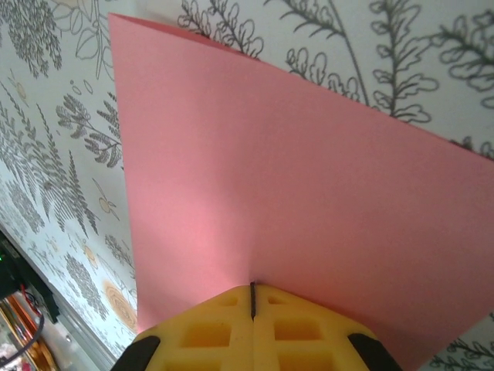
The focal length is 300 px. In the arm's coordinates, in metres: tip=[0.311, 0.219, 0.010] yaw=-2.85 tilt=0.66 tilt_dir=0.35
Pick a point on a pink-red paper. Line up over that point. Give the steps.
Pink-red paper: at (265, 178)
Going straight down, the gripper lands at: (256, 296)
Offset right in the image ≈ 0.005 m
Offset up in the image ≈ 0.043 m
Image right, in the arm's axes = (cos(yaw), sin(yaw)) = (cos(-2.85), sin(-2.85)) = (-0.958, -0.287)
Image up, in the arm's axes = (-sin(yaw), cos(yaw)) = (0.287, -0.958)
Move = offset right × image right + offset up × image up = 0.005 × (-0.958, -0.287) + 0.043 × (0.287, -0.958) = (0.008, -0.043) m
Target = tip + move = (0.311, 0.219) + (0.008, -0.043) = (0.319, 0.176) m
Length of the move = √(0.008² + (-0.043)²) = 0.044 m
Lined up before the move (within 0.02 m)? 0.044 ≥ 0.02, so no
